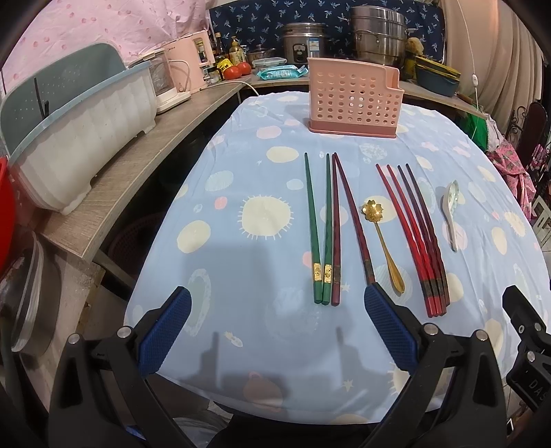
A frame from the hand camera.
The range from the camera to the tablecloth at (262, 345) is 0.164 m.
The gold flower spoon at (382, 241) and the spot at pixel (254, 364) sit about 0.184 m from each other.
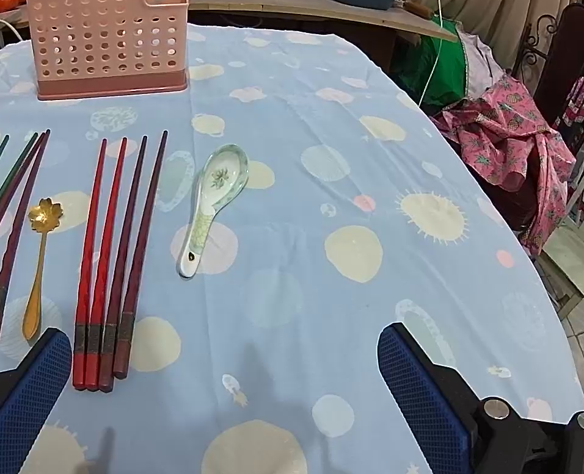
The range from the camera to the pink perforated utensil holder at (109, 39) is 0.336 m.
The pink perforated utensil holder at (109, 39) and the white ceramic spoon at (212, 207) sit about 0.242 m from each other.
